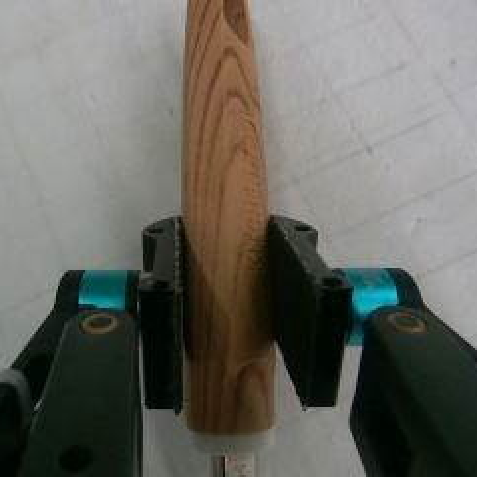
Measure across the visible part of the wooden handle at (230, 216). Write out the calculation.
True size ≈ 1.8 cm
Edges: (183, 218), (267, 216)
Size in the image = √((267 − 183)² + (218 − 216)²) = 84 px
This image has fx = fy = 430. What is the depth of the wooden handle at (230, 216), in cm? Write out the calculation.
Depth = focal length × true size ÷ size in the image = 430 × 1.8 ÷ 84 = 9.2 cm
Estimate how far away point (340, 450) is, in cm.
11.0
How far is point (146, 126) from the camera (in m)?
0.13
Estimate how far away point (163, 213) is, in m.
0.13
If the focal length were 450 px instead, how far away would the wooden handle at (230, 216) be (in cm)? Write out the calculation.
Depth = focal length × true size ÷ size in the image = 450 × 1.8 ÷ 84 = 9.6 cm
